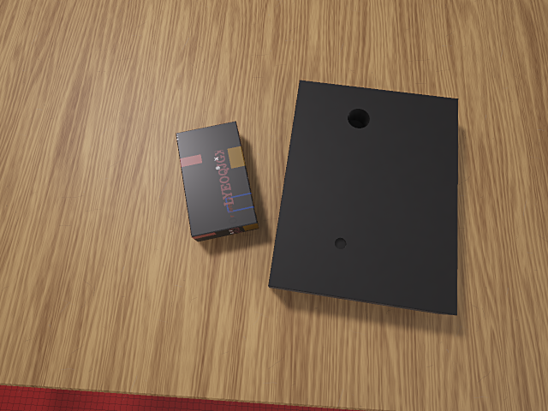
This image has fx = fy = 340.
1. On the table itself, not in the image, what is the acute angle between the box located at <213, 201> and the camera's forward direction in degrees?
8
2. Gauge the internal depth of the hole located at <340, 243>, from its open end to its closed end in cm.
0.3
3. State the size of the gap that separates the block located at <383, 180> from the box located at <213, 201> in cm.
1.7
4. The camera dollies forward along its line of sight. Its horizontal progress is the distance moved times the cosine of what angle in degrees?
74
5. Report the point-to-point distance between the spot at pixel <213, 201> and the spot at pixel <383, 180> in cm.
14.5
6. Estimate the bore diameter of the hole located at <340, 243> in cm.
0.9
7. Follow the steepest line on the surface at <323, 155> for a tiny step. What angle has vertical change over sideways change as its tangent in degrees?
0
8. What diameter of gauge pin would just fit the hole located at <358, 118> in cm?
2.0
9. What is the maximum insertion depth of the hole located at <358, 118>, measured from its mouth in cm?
2.0
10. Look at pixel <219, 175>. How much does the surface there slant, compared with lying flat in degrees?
0
